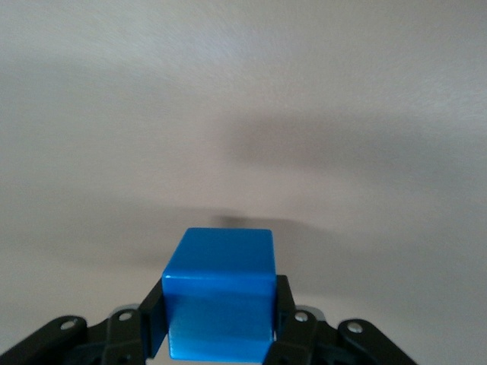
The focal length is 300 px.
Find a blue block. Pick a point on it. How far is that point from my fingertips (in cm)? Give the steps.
Where the fingertips would meet: pixel (226, 290), depth ≈ 16.4 cm
Blue block: pixel (218, 275), depth ≈ 12.6 cm
Forward = object depth - fingertip depth = 12.6 - 16.4 = -3.8 cm
Right of the fingertips ≈ -0.1 cm
Down from the fingertips ≈ -2.0 cm
Straight-line distance = sqrt(forward^2 + right^2 + down^2) = sqrt((-3.8)^2 + (-0.1)^2 + (-2.0)^2) = 4.3 cm
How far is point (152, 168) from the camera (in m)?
0.193
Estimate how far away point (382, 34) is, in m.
0.159
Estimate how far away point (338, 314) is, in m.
0.214
